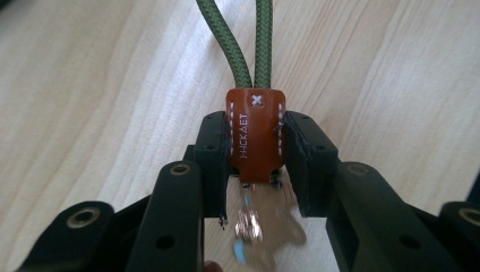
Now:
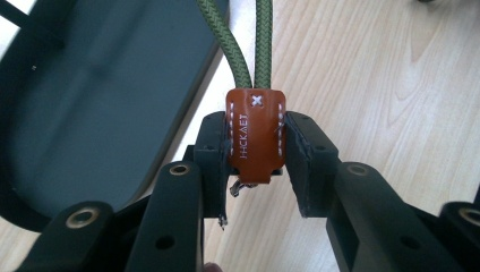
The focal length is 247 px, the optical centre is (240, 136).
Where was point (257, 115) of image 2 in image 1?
moved
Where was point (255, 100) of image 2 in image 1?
moved
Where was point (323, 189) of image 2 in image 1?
on the gripper
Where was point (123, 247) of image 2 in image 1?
on the gripper
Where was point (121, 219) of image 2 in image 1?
on the gripper
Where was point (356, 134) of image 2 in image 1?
out of view
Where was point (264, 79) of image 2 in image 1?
moved
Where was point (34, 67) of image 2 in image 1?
out of view
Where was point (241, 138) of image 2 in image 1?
moved
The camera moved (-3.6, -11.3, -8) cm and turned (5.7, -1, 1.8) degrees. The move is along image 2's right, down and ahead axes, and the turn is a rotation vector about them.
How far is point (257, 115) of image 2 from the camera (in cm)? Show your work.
Same point in image 1: it moved, so can't triangulate
Depth by eye ≈ 10.1 cm
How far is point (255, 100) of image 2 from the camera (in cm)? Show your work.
Same point in image 1: it moved, so can't triangulate
Depth by eye ≈ 10.1 cm
